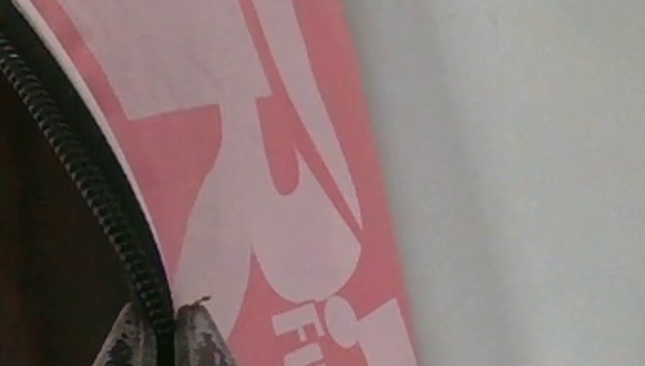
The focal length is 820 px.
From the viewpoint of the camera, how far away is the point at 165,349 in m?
0.119

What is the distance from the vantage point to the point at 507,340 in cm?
31.2

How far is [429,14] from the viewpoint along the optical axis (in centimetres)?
33.7

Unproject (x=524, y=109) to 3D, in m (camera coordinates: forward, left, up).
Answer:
(0.327, -0.073, 0.027)

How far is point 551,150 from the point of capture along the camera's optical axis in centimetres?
32.3

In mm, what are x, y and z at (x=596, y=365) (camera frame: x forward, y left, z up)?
(308, -95, -65)

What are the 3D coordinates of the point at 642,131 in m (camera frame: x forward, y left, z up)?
(0.322, -0.113, 0.018)

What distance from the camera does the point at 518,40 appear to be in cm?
33.2

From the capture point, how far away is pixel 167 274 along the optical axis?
132mm

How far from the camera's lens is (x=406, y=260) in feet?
1.052

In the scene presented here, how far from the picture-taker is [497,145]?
0.325 meters

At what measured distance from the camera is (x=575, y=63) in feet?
1.077
